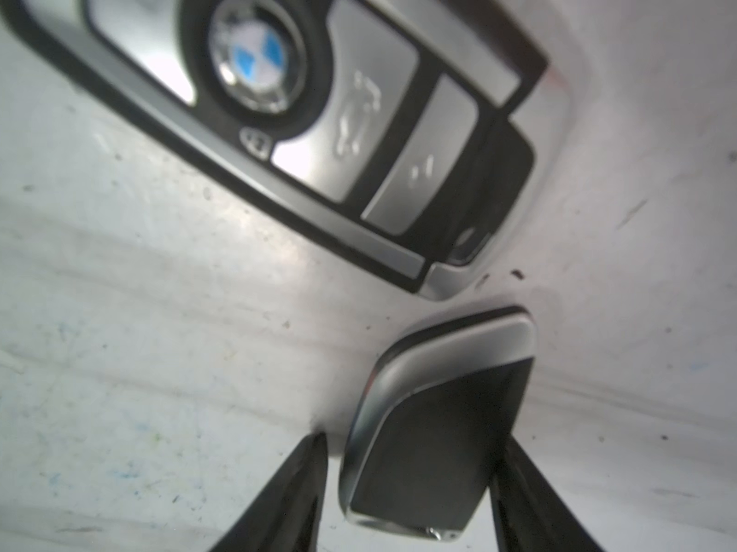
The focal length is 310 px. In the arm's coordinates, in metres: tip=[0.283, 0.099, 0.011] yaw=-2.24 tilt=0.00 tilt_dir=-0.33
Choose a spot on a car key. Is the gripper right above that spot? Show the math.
Car key: pixel (431, 431)
Where the gripper would land: (406, 452)
Offset right in the image ≈ 0.006 m
Offset up in the image ≈ 0.021 m
Image right, in the arm's axes = (cos(yaw), sin(yaw)) = (cos(-2.24), sin(-2.24)) = (-0.620, -0.784)
Image up, in the arm's axes = (-sin(yaw), cos(yaw)) = (0.784, -0.620)
Move = offset right × image right + offset up × image up = 0.006 × (-0.620, -0.784) + 0.021 × (0.784, -0.620) = (0.013, -0.018) m
Target = tip + move = (0.283, 0.099) + (0.013, -0.018) = (0.296, 0.081) m
Distance to move = √(0.013² + (-0.018)²) = 0.022 m
Lined up (within 0.02 m)? 0.022 ≥ 0.02, so no
